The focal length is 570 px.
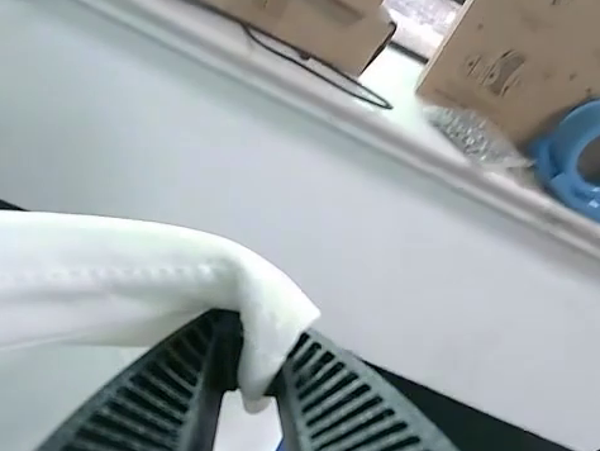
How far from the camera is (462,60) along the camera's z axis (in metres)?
0.589

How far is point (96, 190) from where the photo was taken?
1.951ft

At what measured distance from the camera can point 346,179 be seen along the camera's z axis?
559 millimetres

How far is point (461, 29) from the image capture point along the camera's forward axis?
57.2cm

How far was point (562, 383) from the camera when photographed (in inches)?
26.23

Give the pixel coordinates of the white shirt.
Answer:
(42, 293)

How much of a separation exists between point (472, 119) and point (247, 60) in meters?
0.255

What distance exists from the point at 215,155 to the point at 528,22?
12.95 inches

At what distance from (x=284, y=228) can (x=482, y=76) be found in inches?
10.17

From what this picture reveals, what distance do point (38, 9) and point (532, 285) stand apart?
0.548 metres

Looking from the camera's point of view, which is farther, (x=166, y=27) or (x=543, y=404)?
(x=543, y=404)

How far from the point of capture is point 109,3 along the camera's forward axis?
0.492 meters

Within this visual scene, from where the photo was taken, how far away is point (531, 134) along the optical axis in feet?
2.016

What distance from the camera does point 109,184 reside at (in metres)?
0.590

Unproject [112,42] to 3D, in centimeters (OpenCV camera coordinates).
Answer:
(-16.9, -16.4, 51.4)

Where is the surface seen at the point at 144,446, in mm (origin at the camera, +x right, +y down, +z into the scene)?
(-23, 33, 86)
